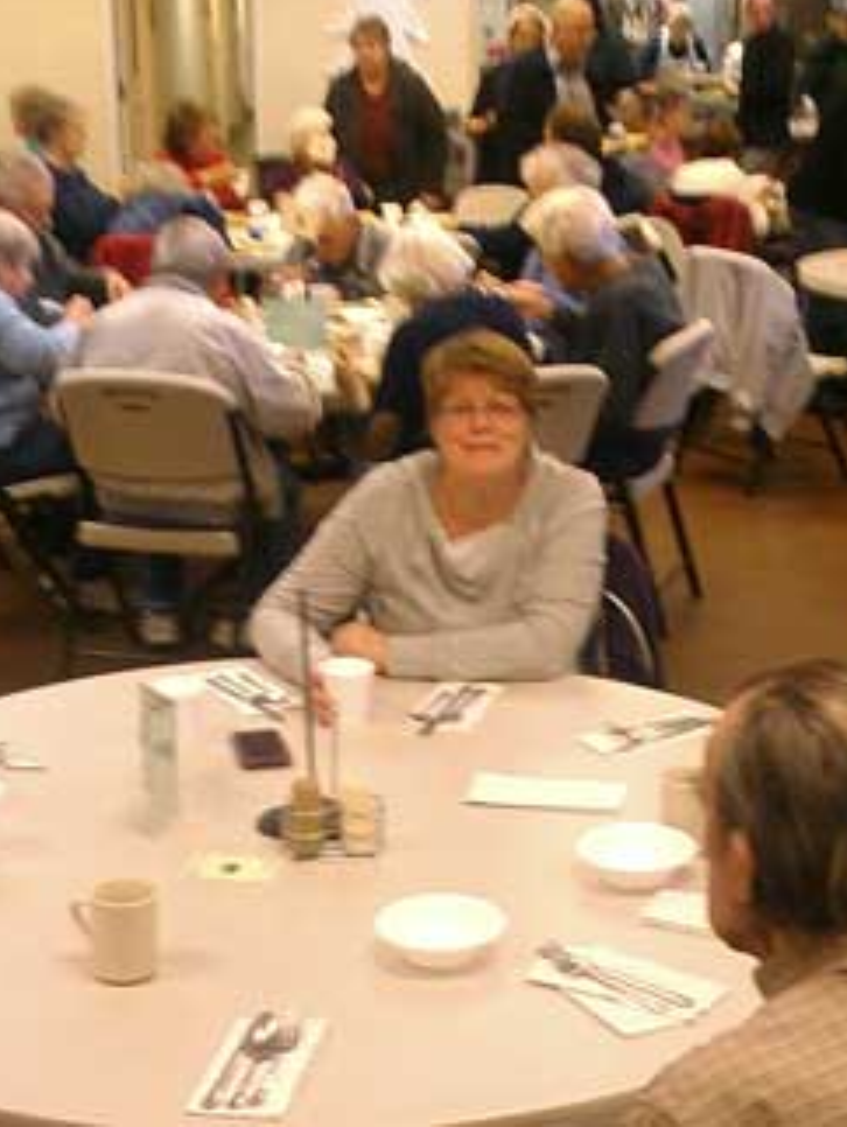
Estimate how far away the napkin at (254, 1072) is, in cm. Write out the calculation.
Endpoints: (185, 1111), (322, 1022)
True span ≈ 15.5 cm
Apparent span = √((322 − 185)² + (1111 − 1022)²) = 163 px
Focal length ≈ 1990 px
Distance from the camera = focal length × true span / apparent span = 1990 × 15.5 / 163 = 189.2 cm
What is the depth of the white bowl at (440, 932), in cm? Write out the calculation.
Endpoints: (371, 928), (508, 928)
True span ≈ 14.7 cm
Apparent span = 508 − 371 = 137 px
Distance from the camera = focal length × true span / apparent span = 1990 × 14.7 / 137 = 213.5 cm
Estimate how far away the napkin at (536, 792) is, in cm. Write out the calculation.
Endpoints: (466, 788), (627, 797)
True span ≈ 20.9 cm
Apparent span = √((627 − 466)² + (797 − 788)²) = 161 px
Distance from the camera = focal length × true span / apparent span = 1990 × 20.9 / 161 = 258.3 cm
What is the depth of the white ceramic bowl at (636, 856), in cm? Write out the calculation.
Endpoints: (572, 851), (700, 851)
True span ≈ 14.9 cm
Apparent span = 700 − 572 = 128 px
Distance from the camera = focal length × true span / apparent span = 1990 × 14.9 / 128 = 231.6 cm
